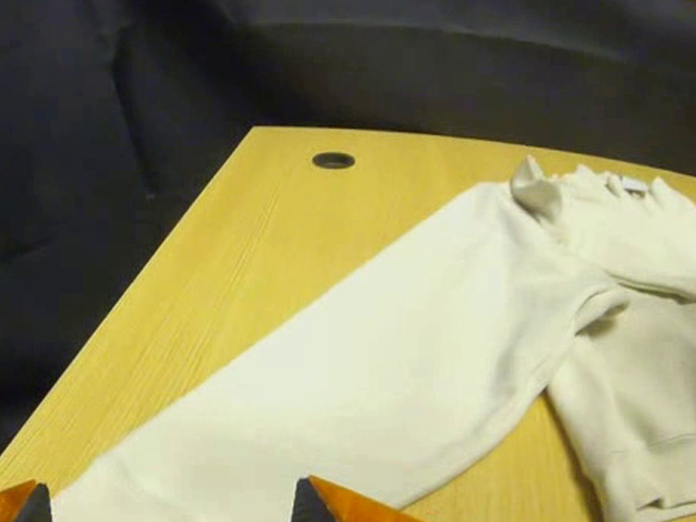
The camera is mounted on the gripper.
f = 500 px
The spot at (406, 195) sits 0.540 m from the camera.
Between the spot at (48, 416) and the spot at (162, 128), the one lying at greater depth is the spot at (162, 128).
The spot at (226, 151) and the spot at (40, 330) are 0.484 m apart.
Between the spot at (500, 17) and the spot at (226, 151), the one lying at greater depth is the spot at (226, 151).
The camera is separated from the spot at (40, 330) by 0.710 m.
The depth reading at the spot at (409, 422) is 0.269 m.
